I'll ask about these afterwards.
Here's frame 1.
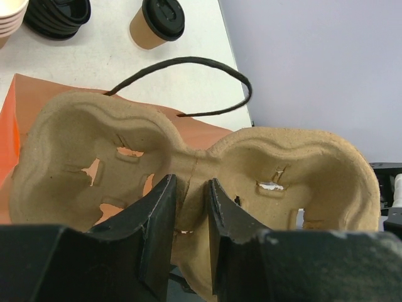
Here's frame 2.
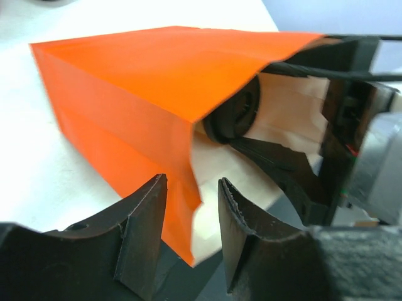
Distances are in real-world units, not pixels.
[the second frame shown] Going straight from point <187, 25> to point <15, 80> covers 31.4 cm.
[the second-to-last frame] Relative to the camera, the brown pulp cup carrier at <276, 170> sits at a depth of 14.9 cm.
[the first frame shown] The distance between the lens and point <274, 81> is 72.5 cm.
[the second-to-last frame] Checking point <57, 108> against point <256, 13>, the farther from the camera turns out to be point <256, 13>.
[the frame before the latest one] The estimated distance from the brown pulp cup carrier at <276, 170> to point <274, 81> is 64.2 cm.
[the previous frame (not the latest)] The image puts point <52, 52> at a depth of 40.4 cm.
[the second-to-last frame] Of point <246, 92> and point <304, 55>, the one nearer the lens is point <304, 55>.
